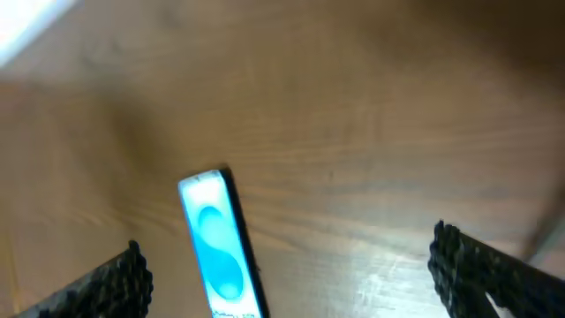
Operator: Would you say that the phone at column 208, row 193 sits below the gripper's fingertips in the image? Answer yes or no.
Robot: No.
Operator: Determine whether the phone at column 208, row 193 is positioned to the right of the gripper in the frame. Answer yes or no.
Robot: No.
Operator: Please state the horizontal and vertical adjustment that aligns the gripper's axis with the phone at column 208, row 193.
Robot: Left by 73 mm / down by 84 mm.
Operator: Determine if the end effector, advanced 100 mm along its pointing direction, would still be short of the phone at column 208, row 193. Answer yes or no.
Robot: Yes.
